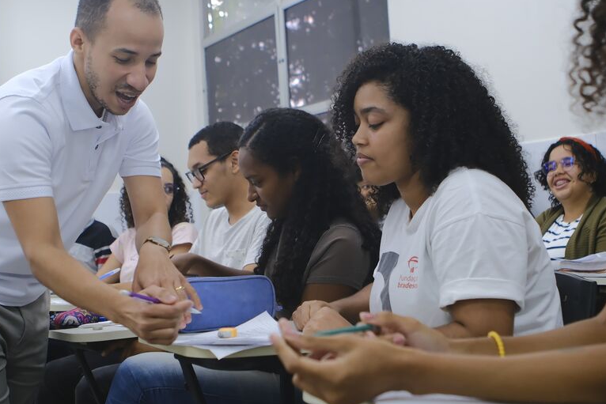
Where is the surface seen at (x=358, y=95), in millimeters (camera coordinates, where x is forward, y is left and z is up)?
(1686, -122, 234)

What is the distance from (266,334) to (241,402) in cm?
30

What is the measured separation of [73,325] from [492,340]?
1363 millimetres

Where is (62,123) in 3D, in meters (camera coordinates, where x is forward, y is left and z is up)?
(1.76, 0.55, 0.18)

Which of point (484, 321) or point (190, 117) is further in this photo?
point (190, 117)

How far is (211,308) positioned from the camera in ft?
5.78

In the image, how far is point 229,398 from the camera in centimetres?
180

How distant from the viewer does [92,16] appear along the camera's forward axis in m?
1.77

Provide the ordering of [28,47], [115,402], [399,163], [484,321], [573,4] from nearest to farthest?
1. [484,321]
2. [399,163]
3. [115,402]
4. [573,4]
5. [28,47]

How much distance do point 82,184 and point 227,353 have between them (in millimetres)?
662

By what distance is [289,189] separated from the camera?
7.31 feet

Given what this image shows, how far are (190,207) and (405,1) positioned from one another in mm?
1750

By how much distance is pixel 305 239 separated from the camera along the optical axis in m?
2.09

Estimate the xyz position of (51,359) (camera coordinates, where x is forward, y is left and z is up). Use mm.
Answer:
(3114, 1001, -626)

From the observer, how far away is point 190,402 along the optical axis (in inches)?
75.3

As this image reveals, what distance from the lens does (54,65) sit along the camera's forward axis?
1.83 m

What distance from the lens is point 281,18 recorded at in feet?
19.4

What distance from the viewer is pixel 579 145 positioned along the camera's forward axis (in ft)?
11.6

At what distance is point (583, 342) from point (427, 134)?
617 millimetres

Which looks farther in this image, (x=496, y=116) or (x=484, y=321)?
(x=496, y=116)

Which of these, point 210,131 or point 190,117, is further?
point 190,117

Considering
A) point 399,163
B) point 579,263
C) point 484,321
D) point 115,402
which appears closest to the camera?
point 484,321

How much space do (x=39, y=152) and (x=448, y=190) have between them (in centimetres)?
87
